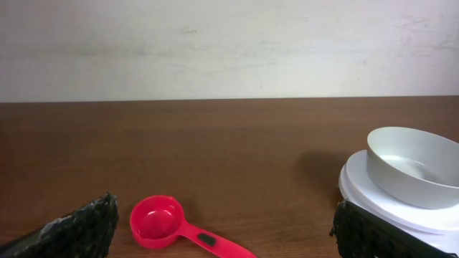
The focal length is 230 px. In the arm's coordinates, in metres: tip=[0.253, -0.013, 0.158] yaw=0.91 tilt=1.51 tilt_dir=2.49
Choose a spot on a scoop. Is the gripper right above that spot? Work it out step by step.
Scoop: pixel (160, 224)
Where the gripper would land: below the picture
Offset right in the picture ≈ -0.083 m
Offset up in the picture ≈ 0.117 m
Picture right, in the arm's axes = (cos(yaw), sin(yaw)) = (cos(0.91), sin(0.91)) = (0.614, 0.790)
Picture up, in the arm's axes = (-sin(yaw), cos(yaw)) = (-0.790, 0.614)
Move = offset right · picture right + offset up · picture up = -0.083 · (0.614, 0.790) + 0.117 · (-0.790, 0.614) = (-0.143, 0.006) m
Target = tip + move = (0.253, -0.013) + (-0.143, 0.006) = (0.110, -0.007) m
Length of the move = √((-0.143)² + 0.006²) = 0.143 m
Lined up (within 0.02 m)? 0.143 ≥ 0.02, so no
